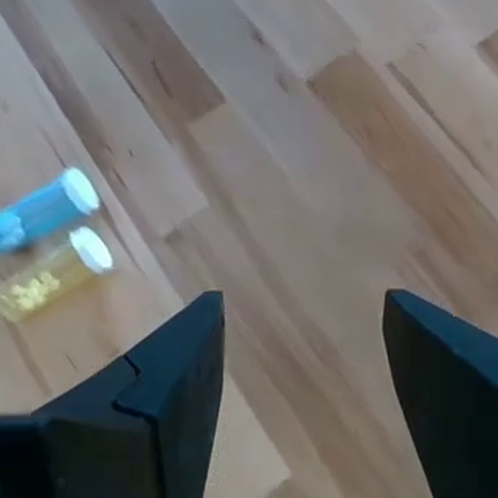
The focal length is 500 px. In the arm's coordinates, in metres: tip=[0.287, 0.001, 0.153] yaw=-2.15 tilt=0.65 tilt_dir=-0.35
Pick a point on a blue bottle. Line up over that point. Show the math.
Blue bottle: at (59, 202)
Spot straight below the gripper: (339, 340)
Error right in the image ≈ -0.154 m
Error up in the image ≈ 0.076 m
Image right, in the arm's axes = (cos(yaw), sin(yaw)) = (cos(-2.15), sin(-2.15)) = (-0.547, -0.837)
Image up, in the arm's axes = (-sin(yaw), cos(yaw)) = (0.837, -0.547)
Move = error right × image right + error up × image up = -0.154 × (-0.547, -0.837) + 0.076 × (0.837, -0.547) = (0.148, 0.087) m
New position = tip + move = (0.287, 0.001) + (0.148, 0.087) = (0.435, 0.088) m
Length of the move = √(0.148² + 0.087²) = 0.172 m
Lined up before moving (within 0.02 m)? 0.172 ≥ 0.02, so no
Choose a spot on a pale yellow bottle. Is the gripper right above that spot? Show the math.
Pale yellow bottle: at (79, 261)
Spot straight below the gripper: (339, 340)
Error right in the image ≈ -0.147 m
Error up in the image ≈ 0.045 m
Image right, in the arm's axes = (cos(yaw), sin(yaw)) = (cos(-2.15), sin(-2.15)) = (-0.547, -0.837)
Image up, in the arm's axes = (-sin(yaw), cos(yaw)) = (0.837, -0.547)
Move = error right × image right + error up × image up = -0.147 × (-0.547, -0.837) + 0.045 × (0.837, -0.547) = (0.118, 0.098) m
New position = tip + move = (0.287, 0.001) + (0.118, 0.098) = (0.405, 0.099) m
Length of the move = √(0.118² + 0.098²) = 0.153 m
Lined up (within 0.02 m)? 0.153 ≥ 0.02, so no
